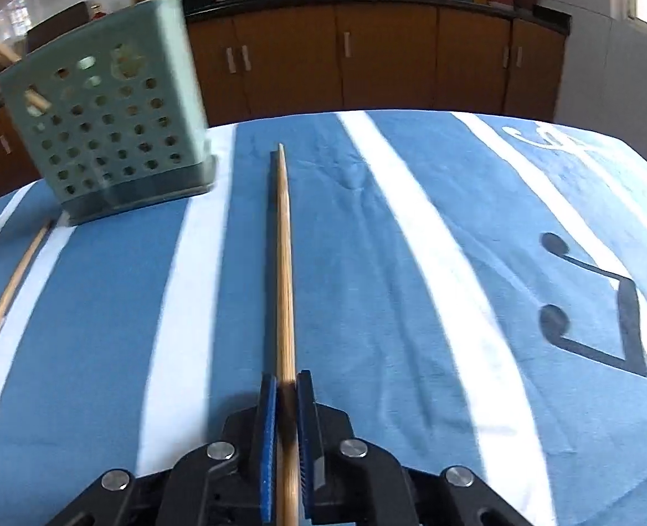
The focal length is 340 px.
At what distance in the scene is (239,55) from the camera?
3.541 feet

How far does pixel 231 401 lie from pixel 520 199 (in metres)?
0.228

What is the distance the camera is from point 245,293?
6.35 inches

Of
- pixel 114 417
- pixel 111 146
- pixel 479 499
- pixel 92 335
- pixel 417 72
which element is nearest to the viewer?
pixel 479 499

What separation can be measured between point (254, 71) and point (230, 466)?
134.4 centimetres

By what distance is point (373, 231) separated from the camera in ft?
0.627

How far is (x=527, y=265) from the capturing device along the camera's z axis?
171 millimetres

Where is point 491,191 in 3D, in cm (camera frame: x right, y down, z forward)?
(12.2, -5.4, 22.4)

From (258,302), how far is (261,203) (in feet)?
0.269

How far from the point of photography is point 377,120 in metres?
0.312

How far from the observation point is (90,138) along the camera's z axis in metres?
0.179

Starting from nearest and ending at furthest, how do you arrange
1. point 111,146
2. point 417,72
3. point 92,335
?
point 92,335, point 111,146, point 417,72

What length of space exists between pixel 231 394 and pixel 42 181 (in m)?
0.372

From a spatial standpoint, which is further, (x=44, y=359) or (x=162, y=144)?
(x=162, y=144)

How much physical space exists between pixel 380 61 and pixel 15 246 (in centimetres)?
134.2

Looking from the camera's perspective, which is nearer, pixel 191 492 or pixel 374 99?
pixel 191 492

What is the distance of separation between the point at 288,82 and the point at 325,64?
0.161 m

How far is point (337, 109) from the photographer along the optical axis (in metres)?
1.309

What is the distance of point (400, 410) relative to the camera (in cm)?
11.8

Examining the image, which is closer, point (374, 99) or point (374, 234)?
point (374, 234)

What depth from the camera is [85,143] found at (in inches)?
7.08

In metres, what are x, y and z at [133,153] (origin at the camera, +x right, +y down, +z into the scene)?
(-0.124, -0.077, 0.196)

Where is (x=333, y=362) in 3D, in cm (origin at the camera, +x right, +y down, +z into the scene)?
(0.4, 4.0, 13.4)
